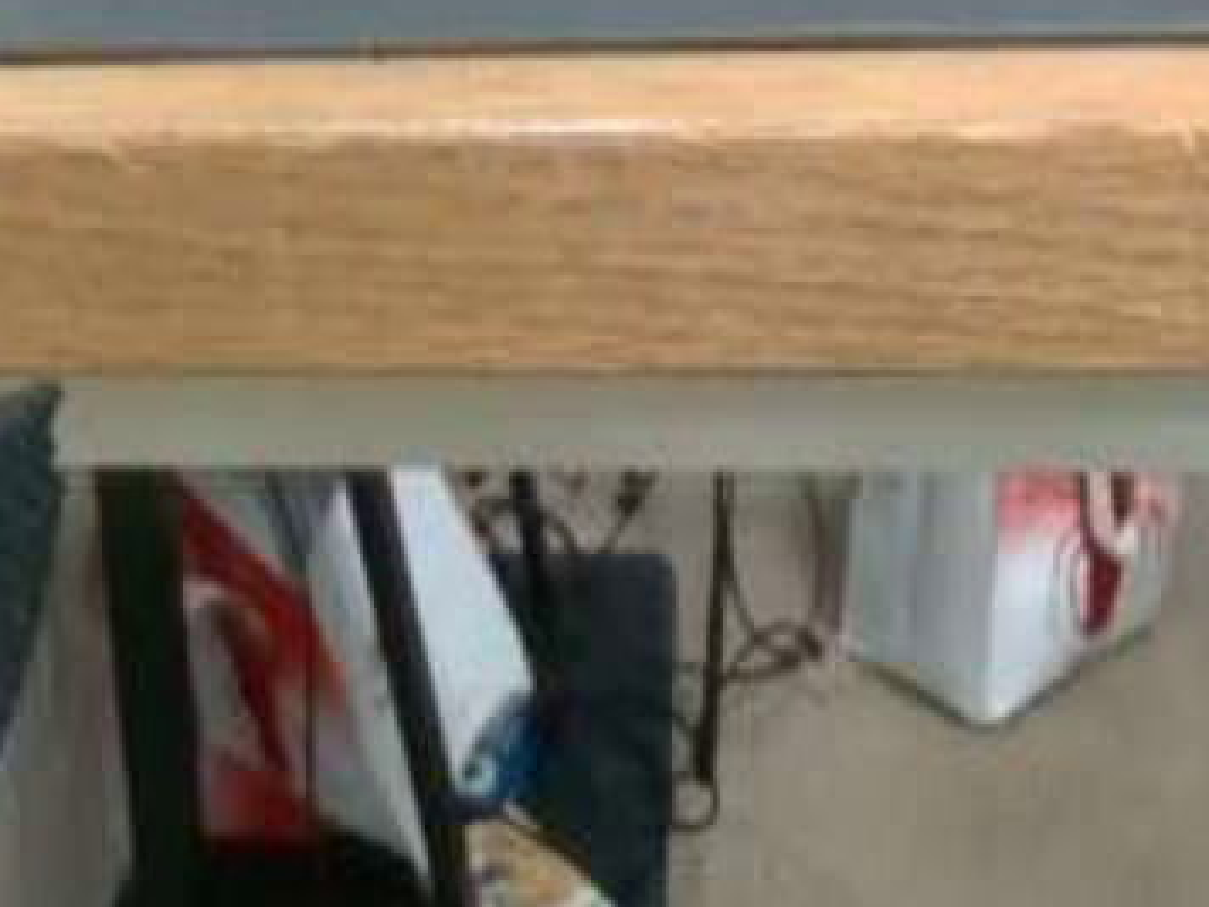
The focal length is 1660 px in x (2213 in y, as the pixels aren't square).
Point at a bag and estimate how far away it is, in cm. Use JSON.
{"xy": [993, 579], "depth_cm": 154.2}
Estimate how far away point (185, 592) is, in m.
1.276
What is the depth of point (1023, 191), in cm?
17.6
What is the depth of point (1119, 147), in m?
0.174
